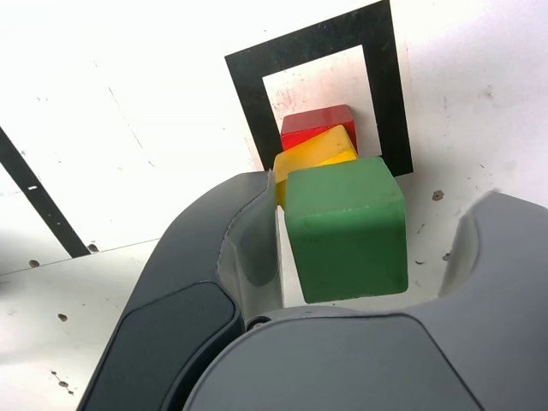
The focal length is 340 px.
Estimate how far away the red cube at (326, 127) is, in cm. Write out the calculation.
Real span ≈ 4.1 cm
Endpoints: (282, 127), (354, 127)
Span in pixels = 354 - 282 = 72 px
Distance from the camera = focal length * real span / span in pixels = 340 * 4.1 / 72 = 19.4 cm
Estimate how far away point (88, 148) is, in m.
0.238
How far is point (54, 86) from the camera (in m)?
0.219
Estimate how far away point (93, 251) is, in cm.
28.4
